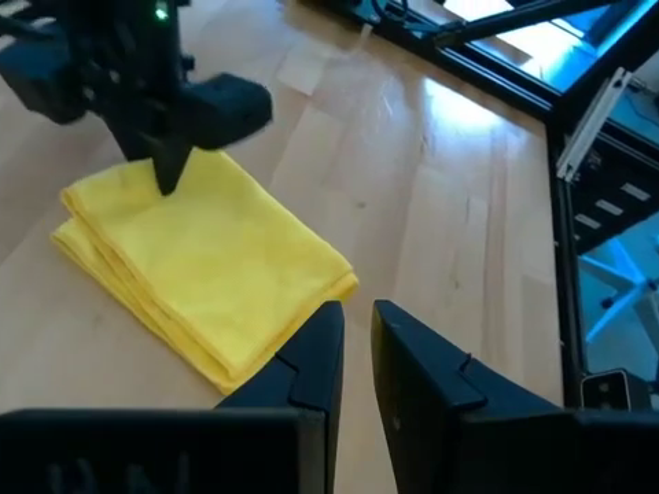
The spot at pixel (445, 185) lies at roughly 52.1 cm from the camera.
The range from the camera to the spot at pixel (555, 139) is 66.2 cm.
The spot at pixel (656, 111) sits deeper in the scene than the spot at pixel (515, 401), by 285.0 cm.
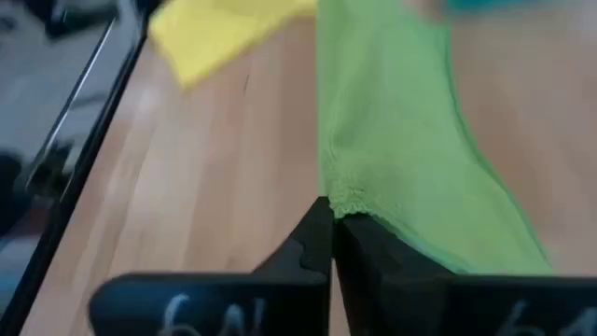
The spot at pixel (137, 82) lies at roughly 50.1 cm from the camera.
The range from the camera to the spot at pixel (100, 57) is 58.0 cm.
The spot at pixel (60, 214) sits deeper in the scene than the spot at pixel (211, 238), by 8.2 cm.
